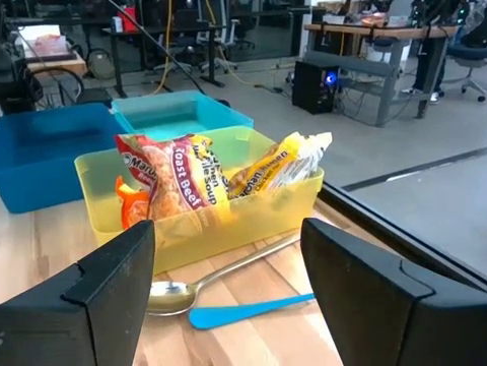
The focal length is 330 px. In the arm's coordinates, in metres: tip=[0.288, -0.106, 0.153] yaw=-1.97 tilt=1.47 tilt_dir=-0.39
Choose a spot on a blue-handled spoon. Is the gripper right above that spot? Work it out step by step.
Blue-handled spoon: at (221, 314)
Going straight down, the gripper lands: below the picture
Error right in the picture ≈ -0.005 m
Error up in the picture ≈ 0.112 m
Picture right, in the arm's axes = (cos(yaw), sin(yaw)) = (cos(-1.97), sin(-1.97)) = (-0.389, -0.921)
Picture up, in the arm's axes = (-sin(yaw), cos(yaw)) = (0.921, -0.389)
Move = error right * picture right + error up * picture up = -0.005 * (-0.389, -0.921) + 0.112 * (0.921, -0.389) = (0.105, -0.039) m
Target = tip + move = (0.288, -0.106) + (0.105, -0.039) = (0.393, -0.145) m
Length of the move = sqrt(0.105^2 + (-0.039)^2) = 0.112 m
Lined up (within 0.02 m)? 0.112 >= 0.02, so no
